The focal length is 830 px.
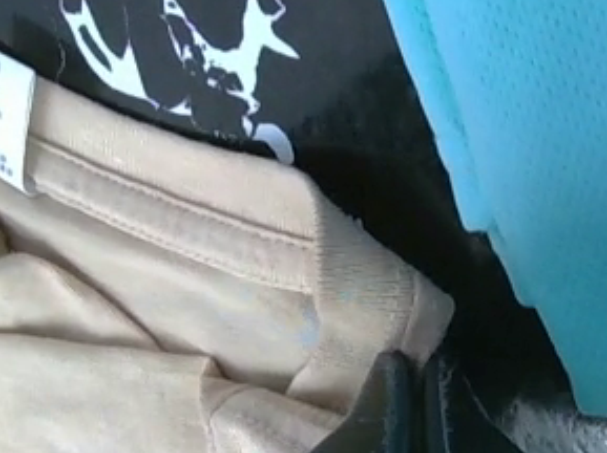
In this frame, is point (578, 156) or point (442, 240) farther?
point (442, 240)

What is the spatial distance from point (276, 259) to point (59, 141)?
60mm

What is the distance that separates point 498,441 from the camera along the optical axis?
9.8cm

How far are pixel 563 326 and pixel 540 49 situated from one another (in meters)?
0.039

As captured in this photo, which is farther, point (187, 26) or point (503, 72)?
point (187, 26)

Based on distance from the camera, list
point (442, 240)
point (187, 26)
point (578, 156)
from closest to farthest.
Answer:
1. point (578, 156)
2. point (442, 240)
3. point (187, 26)

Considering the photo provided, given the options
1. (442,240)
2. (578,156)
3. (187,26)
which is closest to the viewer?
(578,156)

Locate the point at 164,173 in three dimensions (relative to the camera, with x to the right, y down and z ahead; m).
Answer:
(-0.028, -0.011, 0.176)

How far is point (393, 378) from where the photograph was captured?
127 mm

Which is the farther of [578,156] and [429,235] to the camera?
[429,235]

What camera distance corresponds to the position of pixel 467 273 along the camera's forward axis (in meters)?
0.145

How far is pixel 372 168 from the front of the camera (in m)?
0.151

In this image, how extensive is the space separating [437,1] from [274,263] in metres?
0.069

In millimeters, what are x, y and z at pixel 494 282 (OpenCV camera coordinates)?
(34, 10, 143)

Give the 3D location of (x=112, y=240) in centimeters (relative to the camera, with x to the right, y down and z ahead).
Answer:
(-4.2, 0.3, 19.2)

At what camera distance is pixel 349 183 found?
0.155 m

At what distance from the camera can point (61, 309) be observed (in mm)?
207

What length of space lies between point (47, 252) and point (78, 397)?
36 millimetres

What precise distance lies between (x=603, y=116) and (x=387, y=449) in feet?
0.164

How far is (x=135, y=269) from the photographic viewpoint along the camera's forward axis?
0.623 ft

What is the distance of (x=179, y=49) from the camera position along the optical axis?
0.170 metres

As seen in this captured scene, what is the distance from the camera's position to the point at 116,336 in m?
0.200

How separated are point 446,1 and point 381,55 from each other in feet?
0.111
